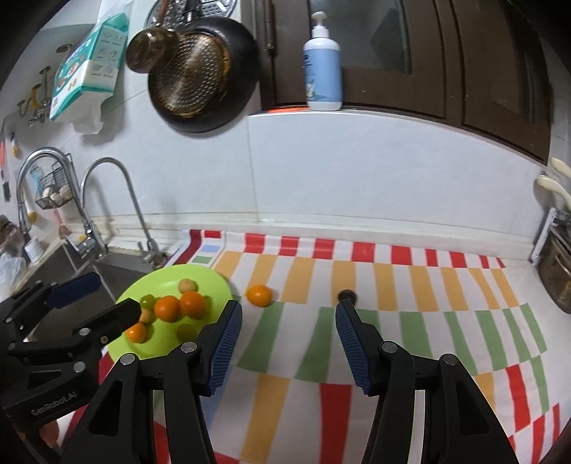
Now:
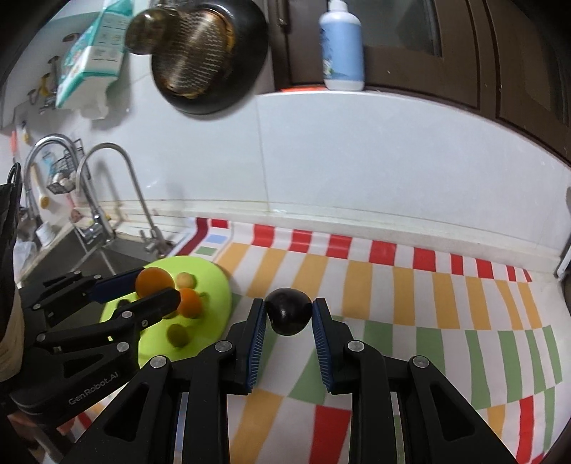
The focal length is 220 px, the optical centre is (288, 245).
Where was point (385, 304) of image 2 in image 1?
[369, 294]
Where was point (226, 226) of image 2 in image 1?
[218, 236]
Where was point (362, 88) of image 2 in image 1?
[340, 107]
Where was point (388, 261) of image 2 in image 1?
[369, 259]
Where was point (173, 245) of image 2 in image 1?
[168, 256]
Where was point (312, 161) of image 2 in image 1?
[297, 174]
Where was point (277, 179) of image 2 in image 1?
[266, 191]
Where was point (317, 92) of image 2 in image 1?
[300, 113]
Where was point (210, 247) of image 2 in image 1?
[205, 256]
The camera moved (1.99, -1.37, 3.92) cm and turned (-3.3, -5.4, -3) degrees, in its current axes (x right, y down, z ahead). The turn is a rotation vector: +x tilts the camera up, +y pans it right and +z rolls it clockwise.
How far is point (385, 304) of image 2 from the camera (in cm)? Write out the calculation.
Same point in image 1: (369, 294)
Lens distortion: too large to triangulate
Depth by eye ≈ 26.7 cm
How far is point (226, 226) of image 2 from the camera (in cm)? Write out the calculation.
Same point in image 1: (218, 236)
Lens distortion: small
Without the rotation = (218, 236) rotated by (3.3, 5.4, 3) degrees = (241, 221)
Shift in x = 241 - 226 = 15 px
Pixels from centre = 241 - 288 = -47 px
Depth = (focal length * move right - pixels from centre * move ahead) / shift = (220 * 1.99 - (-47) * 3.92) / 15 = (437.8 - (-184.24)) / 15 = 622.04 / 15 = 41.5 cm
